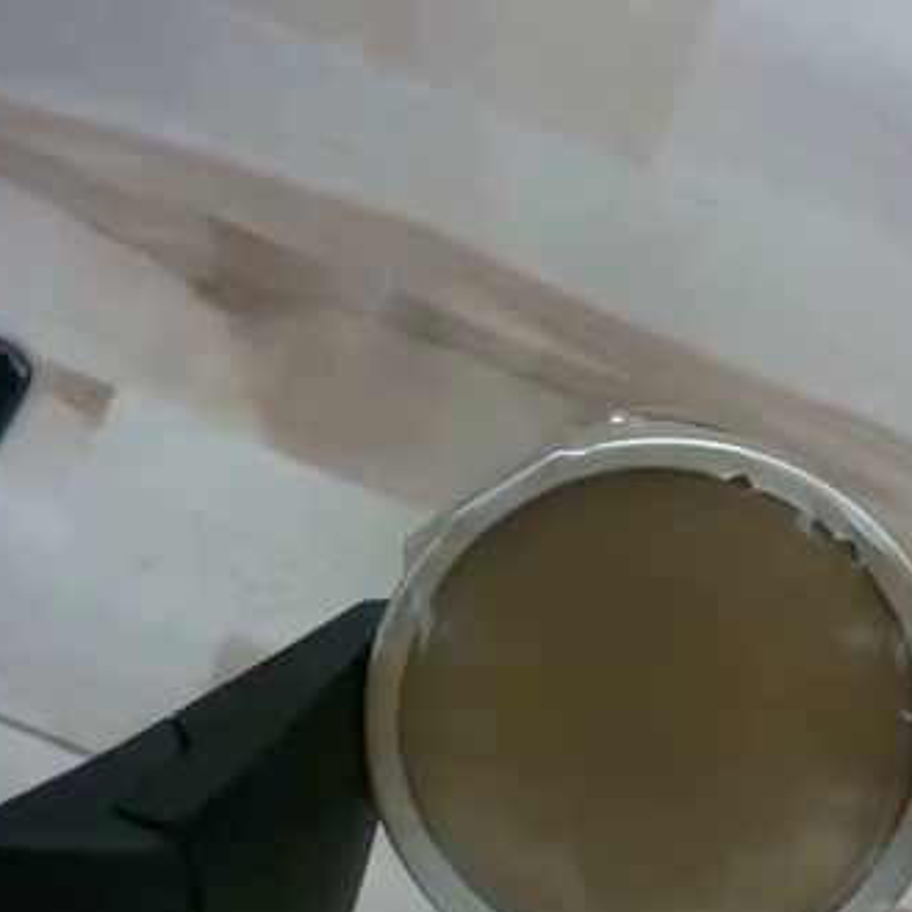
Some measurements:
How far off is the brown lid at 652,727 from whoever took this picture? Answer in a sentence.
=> The depth of the brown lid at 652,727 is 9.0 cm.
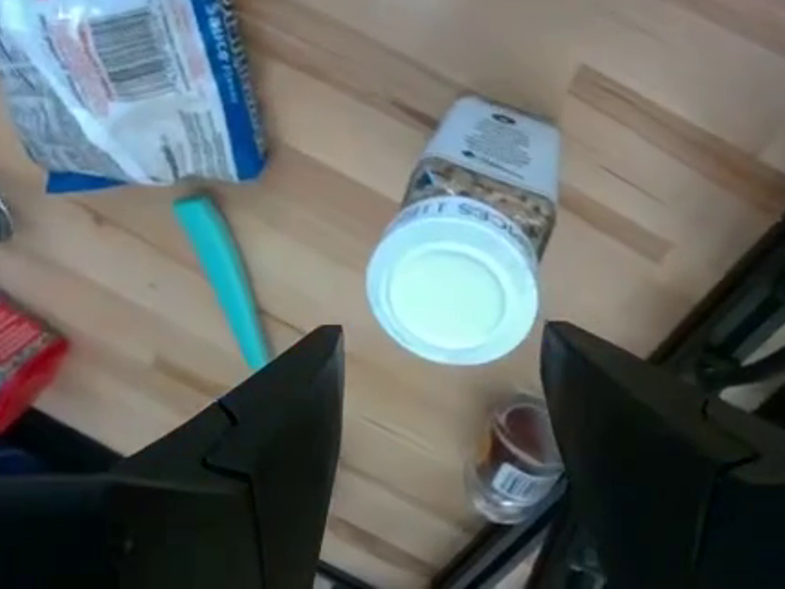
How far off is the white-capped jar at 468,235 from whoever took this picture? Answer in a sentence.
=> The depth of the white-capped jar at 468,235 is 14.2 cm.
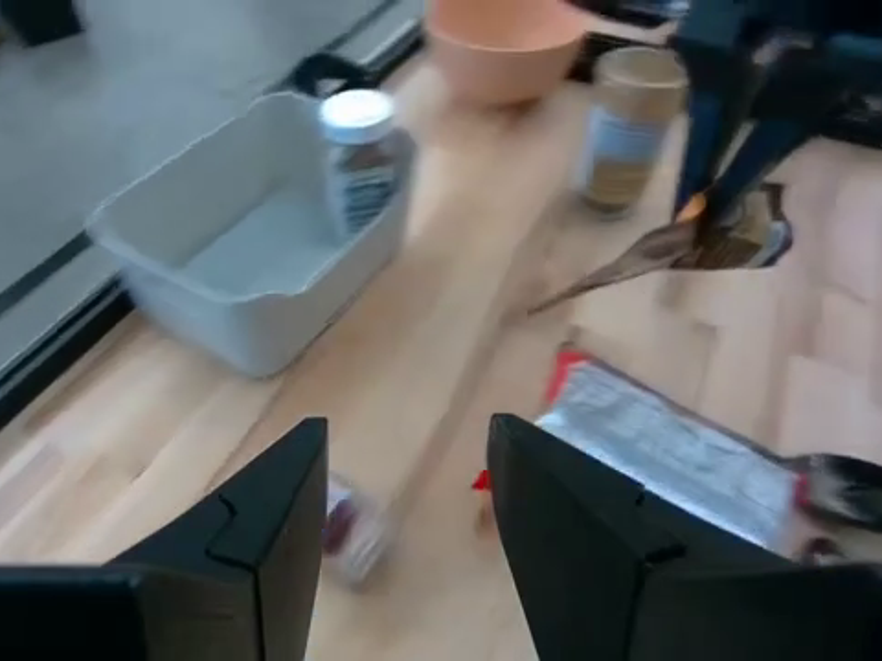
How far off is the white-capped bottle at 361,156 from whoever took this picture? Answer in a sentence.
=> The depth of the white-capped bottle at 361,156 is 38.2 cm.
